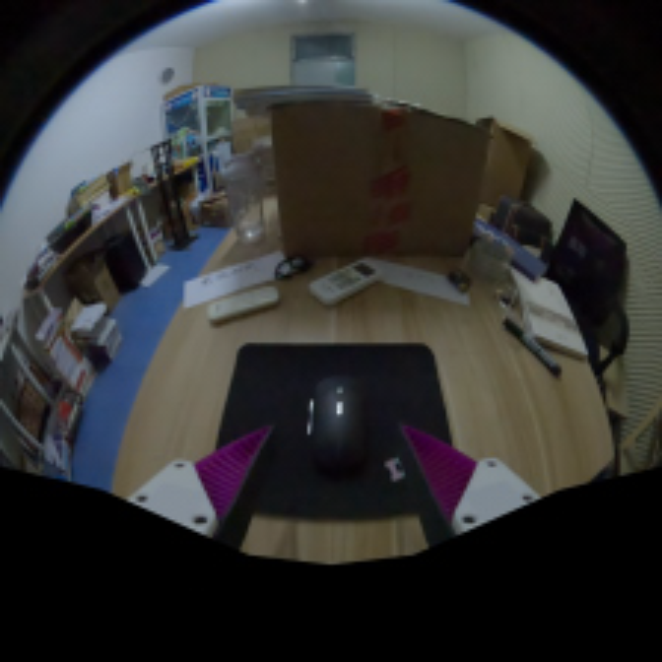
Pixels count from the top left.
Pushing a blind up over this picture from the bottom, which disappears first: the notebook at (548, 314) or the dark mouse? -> the dark mouse
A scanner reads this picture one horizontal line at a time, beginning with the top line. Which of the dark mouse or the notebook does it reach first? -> the notebook
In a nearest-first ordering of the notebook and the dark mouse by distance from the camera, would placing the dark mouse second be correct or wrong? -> wrong
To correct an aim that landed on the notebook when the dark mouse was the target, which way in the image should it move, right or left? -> left
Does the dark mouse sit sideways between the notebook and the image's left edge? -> yes
